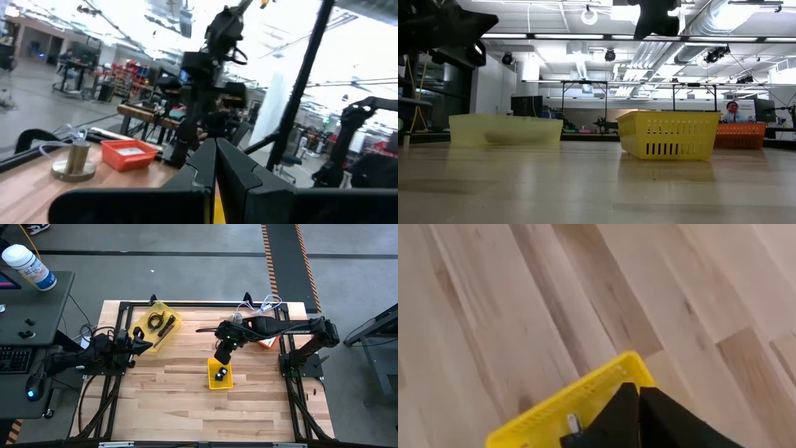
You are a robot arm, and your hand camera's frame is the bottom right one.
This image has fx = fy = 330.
By what amount is pixel (418, 314) deeper than pixel (733, 290)? Report lengths in inches. A rough figure will do. Leave out the unit. 3
Which is nearer to us in this shot, pixel (561, 245) or pixel (702, 409)? pixel (702, 409)
camera distance: the bin at (555, 420) less than pixel (663, 400)? Yes or no? no
